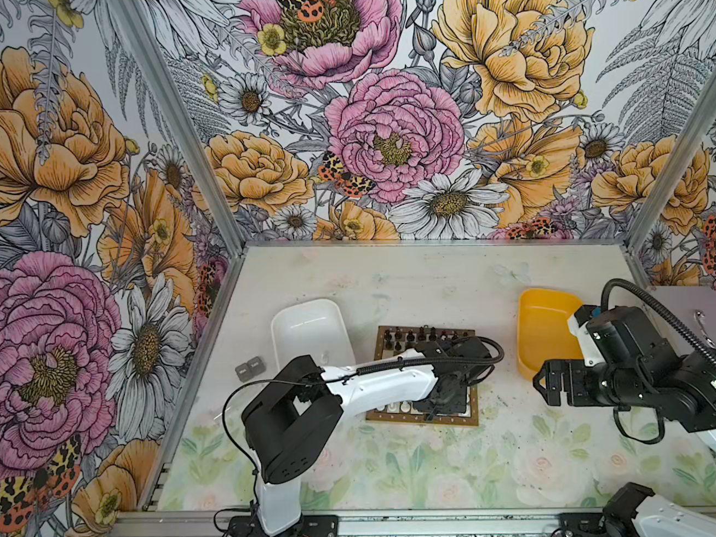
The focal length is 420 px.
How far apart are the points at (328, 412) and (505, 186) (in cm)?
86.2
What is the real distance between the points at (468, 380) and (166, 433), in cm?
69.9
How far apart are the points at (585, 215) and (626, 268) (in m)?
0.19
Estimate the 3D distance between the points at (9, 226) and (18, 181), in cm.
6.9
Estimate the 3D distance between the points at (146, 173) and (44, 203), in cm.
26.4
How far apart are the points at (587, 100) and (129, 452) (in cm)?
122.4
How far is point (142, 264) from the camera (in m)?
0.86
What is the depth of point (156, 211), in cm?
90.3
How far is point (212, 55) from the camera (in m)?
0.88
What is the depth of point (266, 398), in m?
0.50
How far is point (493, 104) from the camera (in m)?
0.97
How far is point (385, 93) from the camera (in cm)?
95.1
